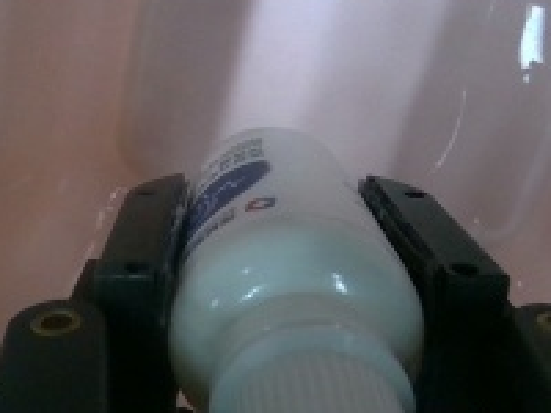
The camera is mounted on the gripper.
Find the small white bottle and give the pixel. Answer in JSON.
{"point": [293, 295]}
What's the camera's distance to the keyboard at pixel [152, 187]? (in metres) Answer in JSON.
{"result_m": null}
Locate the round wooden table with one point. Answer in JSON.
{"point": null}
